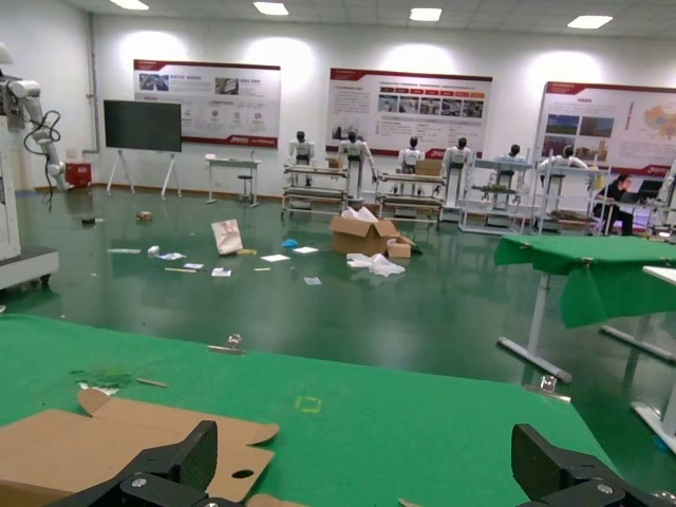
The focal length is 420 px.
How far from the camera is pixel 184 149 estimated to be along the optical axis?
7.197 m

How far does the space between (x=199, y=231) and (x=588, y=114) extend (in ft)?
19.476

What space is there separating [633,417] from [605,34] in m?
6.272

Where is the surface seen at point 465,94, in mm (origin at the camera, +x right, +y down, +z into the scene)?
(1951, -2525, 6431)

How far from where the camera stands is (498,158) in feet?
19.192

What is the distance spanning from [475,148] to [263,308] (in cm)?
492.9

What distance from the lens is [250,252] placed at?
14.161ft

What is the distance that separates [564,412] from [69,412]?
2.485 ft

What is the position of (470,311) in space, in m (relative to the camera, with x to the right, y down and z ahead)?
(1.019, 0.429, 3.236)

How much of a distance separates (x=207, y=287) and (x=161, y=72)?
5.223 meters

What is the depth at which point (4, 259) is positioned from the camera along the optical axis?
111.02 inches

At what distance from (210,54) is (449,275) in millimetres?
5480

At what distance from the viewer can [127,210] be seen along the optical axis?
5.968 metres

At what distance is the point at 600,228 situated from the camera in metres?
5.420

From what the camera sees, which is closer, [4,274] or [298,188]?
[4,274]

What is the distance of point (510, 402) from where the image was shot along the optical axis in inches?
26.58

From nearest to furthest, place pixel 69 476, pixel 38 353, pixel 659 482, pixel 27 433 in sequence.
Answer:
pixel 69 476
pixel 27 433
pixel 38 353
pixel 659 482

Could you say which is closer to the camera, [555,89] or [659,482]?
[659,482]

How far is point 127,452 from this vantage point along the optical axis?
49.6 cm

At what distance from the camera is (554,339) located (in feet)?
9.026

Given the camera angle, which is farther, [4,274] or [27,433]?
[4,274]

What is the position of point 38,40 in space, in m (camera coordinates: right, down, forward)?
(-4.574, -3.269, 6.205)

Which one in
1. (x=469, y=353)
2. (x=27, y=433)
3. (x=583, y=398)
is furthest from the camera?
(x=469, y=353)
